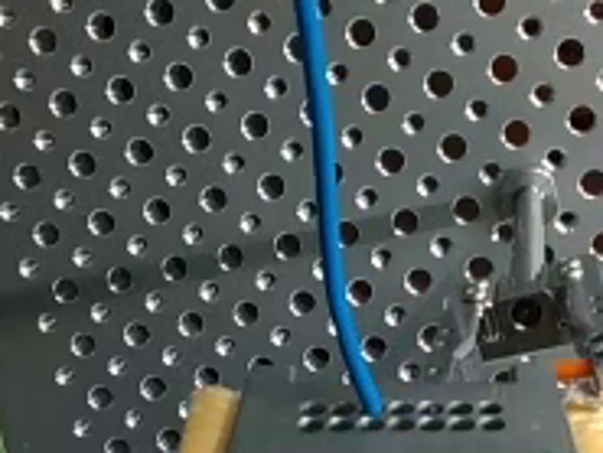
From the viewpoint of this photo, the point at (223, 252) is 331 mm away.
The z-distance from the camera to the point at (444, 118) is 303 mm.
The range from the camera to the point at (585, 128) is 300 mm.
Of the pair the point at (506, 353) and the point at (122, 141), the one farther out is the point at (122, 141).
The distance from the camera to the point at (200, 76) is 317 mm.
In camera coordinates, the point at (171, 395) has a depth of 345 mm.
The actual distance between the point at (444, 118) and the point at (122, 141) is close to 105 mm.
